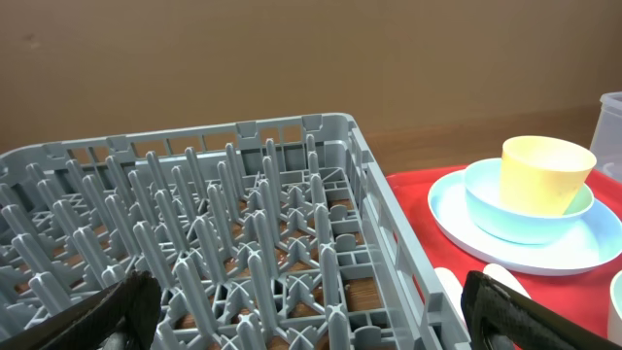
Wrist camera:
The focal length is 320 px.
What left-right shift would put the TCP in line with the blue bowl located at (530, 223) in metres? Return JSON. Use signs: + is right.
Answer:
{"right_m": 0.213}
From the camera, how far is the blue bowl located at (530, 223) in metres? Return JSON.
Answer:
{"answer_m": 0.305}
